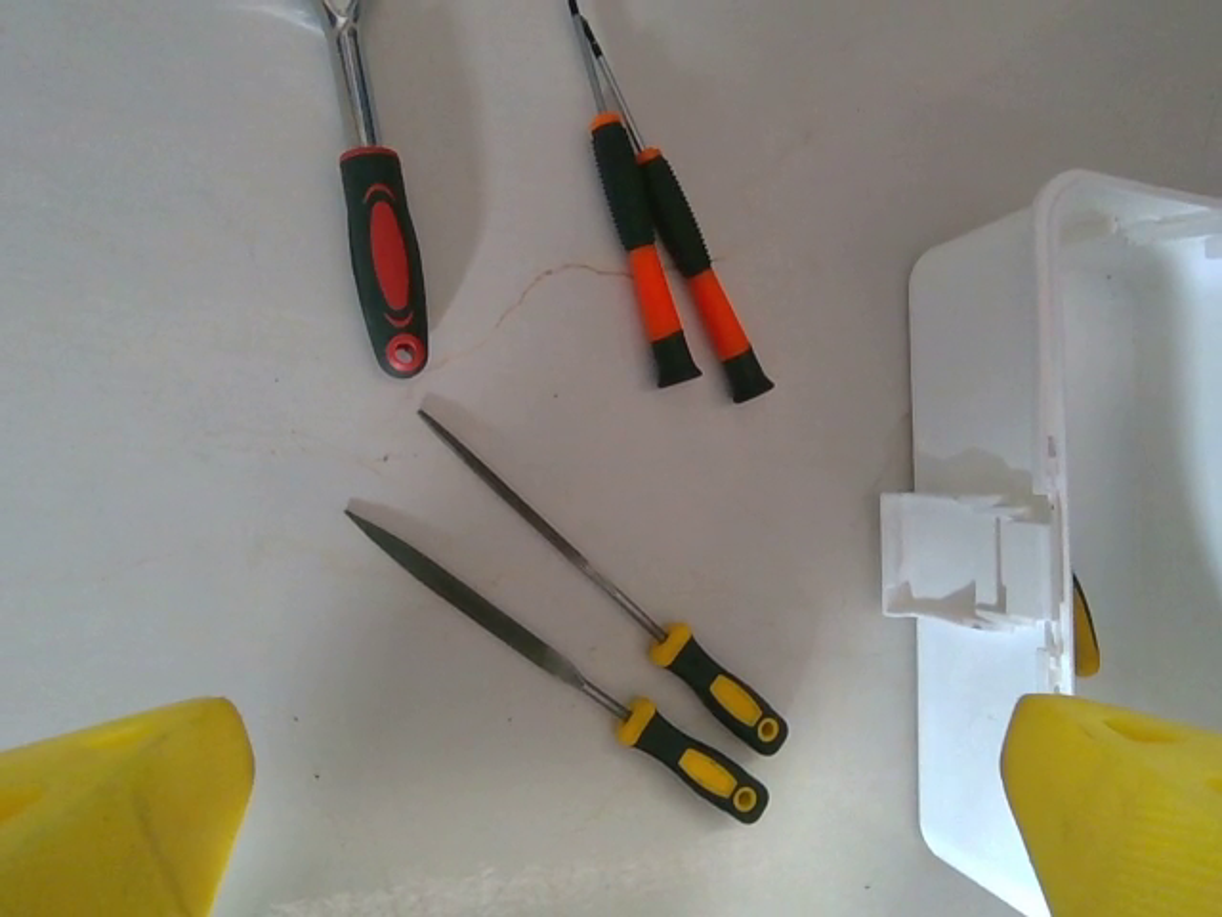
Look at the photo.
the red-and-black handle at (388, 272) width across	1.9 centimetres
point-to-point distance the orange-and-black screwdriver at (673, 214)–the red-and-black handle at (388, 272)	10.0 centimetres
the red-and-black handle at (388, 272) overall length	6.7 centimetres
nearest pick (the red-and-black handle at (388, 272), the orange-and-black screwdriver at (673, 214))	The red-and-black handle
